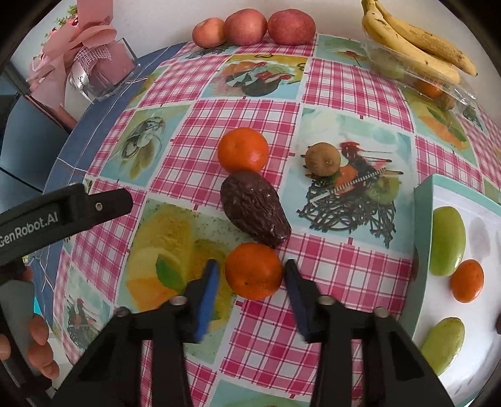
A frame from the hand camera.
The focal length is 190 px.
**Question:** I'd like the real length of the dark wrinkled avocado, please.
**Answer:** About 5.4 centimetres.

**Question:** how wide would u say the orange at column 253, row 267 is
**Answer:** Approximately 3.4 centimetres.

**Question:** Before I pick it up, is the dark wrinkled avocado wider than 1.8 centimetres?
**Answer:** yes

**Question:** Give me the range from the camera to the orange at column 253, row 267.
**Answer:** The depth is 10.4 centimetres.

